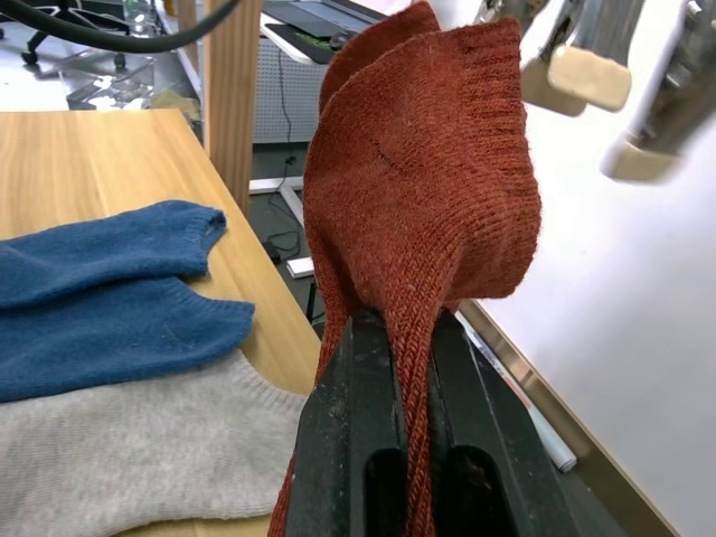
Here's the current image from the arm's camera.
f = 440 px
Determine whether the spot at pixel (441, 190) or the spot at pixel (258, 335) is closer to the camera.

the spot at pixel (441, 190)

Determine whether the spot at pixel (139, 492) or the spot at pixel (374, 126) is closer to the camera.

the spot at pixel (374, 126)

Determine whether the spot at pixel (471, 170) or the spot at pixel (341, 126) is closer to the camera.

the spot at pixel (471, 170)

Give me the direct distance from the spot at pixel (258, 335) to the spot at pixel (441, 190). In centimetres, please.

about 21.4 cm

